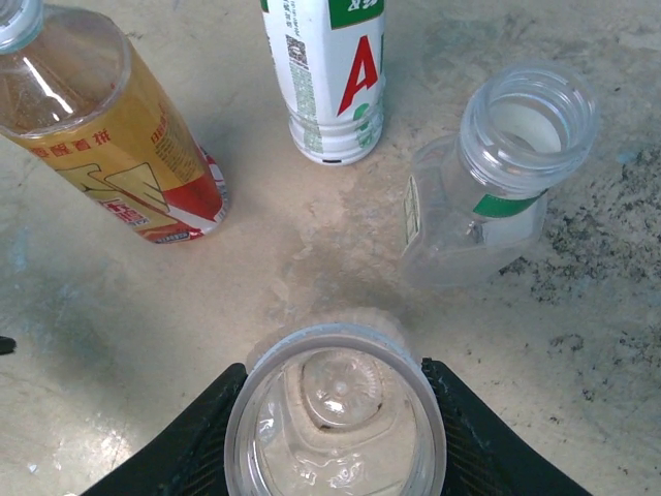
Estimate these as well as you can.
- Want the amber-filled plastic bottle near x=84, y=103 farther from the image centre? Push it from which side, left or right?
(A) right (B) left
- (A) right
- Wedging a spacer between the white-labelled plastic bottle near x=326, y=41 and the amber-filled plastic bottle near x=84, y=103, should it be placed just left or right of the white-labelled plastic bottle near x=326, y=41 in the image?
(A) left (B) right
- (A) left
